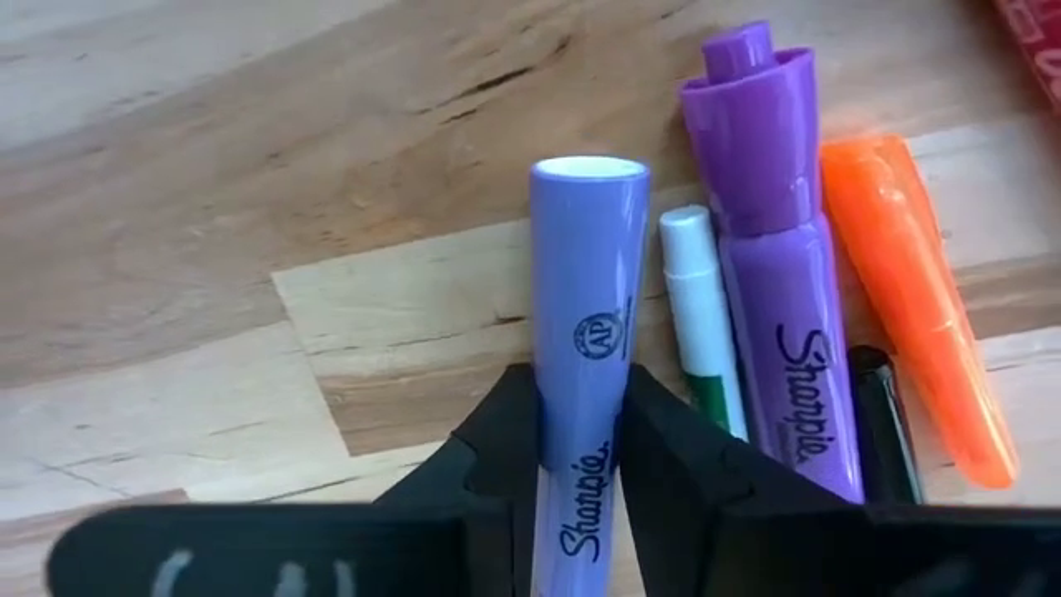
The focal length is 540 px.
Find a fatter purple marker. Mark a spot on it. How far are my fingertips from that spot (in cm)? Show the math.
Where the fingertips would meet: at (583, 397), depth ≈ 11.0 cm
Fatter purple marker: at (776, 266), depth ≈ 7.7 cm
Forward = object depth - fingertip depth = 7.7 - 11.0 = -3.3 cm
Right of the fingertips ≈ 2.5 cm
Down from the fingertips ≈ -2.4 cm
Distance = sqrt(forward^2 + right^2 + down^2) = sqrt((-3.3)^2 + 2.5^2 + (-2.4)^2) = 4.8 cm
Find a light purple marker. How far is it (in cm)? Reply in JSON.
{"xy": [584, 332], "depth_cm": 8.2}
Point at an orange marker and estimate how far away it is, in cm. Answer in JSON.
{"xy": [917, 282], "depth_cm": 7.9}
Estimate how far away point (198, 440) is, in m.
0.097
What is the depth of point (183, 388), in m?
0.092
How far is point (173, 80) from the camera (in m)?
0.070
